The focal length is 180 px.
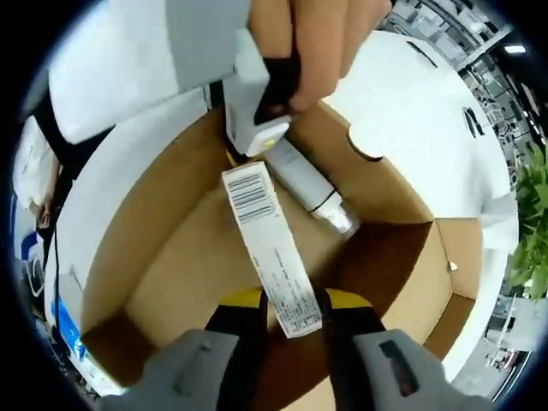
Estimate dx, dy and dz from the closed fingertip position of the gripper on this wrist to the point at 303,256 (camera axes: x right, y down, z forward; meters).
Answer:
(0.008, -0.009, 0.046)

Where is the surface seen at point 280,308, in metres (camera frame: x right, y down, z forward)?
(-0.002, 0.061, 0.100)

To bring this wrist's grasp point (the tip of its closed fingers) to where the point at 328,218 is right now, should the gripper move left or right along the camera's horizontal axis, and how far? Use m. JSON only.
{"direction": "right", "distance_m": 0.030}

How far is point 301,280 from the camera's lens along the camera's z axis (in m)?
0.10

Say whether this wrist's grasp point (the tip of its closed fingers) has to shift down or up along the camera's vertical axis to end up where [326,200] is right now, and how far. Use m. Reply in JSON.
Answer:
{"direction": "up", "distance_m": 0.064}

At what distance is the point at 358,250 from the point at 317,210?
2.25 inches

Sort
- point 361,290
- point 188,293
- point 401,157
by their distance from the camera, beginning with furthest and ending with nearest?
point 401,157 → point 188,293 → point 361,290

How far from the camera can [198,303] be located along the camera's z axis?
149 millimetres

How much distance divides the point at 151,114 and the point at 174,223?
16.2 centimetres

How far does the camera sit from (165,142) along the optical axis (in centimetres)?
16.8

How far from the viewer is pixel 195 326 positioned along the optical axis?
144mm

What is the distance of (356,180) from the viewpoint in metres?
0.14

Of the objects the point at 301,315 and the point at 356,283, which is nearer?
the point at 301,315

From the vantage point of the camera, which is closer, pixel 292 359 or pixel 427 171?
pixel 292 359

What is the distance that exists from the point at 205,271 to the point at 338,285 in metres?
0.13

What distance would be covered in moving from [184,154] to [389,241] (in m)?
0.17

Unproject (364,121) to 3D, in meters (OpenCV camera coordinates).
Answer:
(0.114, -0.127, 0.217)

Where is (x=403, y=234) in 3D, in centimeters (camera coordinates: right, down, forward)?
(9.6, 2.0, 12.2)

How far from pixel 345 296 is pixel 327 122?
116 millimetres

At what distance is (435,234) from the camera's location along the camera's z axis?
0.331ft

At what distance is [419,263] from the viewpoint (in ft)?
0.31

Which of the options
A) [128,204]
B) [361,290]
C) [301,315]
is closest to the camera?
[128,204]

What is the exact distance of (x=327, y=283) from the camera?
6.57 inches

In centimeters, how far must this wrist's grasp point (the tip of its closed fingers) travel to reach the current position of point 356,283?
5.0

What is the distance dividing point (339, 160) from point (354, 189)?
0.03 metres

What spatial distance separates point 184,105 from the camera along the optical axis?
0.581ft

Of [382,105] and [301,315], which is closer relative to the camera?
[301,315]
